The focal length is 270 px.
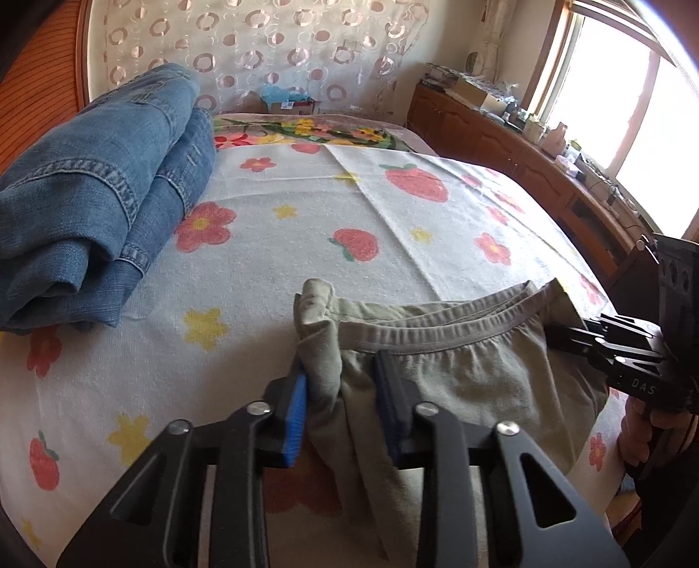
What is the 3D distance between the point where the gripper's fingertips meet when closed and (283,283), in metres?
0.06

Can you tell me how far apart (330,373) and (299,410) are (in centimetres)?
2.6

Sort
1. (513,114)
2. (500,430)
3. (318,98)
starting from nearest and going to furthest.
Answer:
(500,430) → (513,114) → (318,98)

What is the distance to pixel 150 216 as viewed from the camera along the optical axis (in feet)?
0.41

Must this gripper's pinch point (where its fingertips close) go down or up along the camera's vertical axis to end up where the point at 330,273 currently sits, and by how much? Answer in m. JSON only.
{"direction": "up", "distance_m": 0.048}

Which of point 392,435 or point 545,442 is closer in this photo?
point 392,435

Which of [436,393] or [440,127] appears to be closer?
[436,393]

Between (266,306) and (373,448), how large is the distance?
0.09m

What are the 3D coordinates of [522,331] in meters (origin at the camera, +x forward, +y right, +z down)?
(0.153, 0.121, 0.025)

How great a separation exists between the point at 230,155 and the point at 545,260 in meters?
0.37

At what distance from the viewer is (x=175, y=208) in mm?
150

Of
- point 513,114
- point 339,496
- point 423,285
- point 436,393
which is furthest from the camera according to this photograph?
point 513,114

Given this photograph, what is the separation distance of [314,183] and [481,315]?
0.583ft

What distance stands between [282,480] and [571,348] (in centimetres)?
20.9

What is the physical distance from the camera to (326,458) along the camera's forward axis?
100 mm

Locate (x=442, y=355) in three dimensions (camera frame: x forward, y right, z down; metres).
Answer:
(0.136, 0.053, 0.033)

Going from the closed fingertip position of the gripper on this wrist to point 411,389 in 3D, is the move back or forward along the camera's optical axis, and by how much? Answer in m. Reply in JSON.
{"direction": "back", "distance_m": 0.041}

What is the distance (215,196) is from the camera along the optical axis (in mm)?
197

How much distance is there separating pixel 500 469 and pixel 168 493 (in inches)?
3.23

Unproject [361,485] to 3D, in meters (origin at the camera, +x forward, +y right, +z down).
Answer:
(0.092, 0.008, 0.079)

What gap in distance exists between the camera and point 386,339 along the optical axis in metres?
0.14

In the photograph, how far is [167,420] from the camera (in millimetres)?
96

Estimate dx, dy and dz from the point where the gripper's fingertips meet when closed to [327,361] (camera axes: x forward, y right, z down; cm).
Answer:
(-2.2, -0.6, -0.7)

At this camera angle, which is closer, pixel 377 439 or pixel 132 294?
pixel 377 439

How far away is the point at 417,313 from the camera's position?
15.8 cm

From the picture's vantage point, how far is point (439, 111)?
4.973ft

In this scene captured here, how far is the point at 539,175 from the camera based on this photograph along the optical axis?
3.276 feet
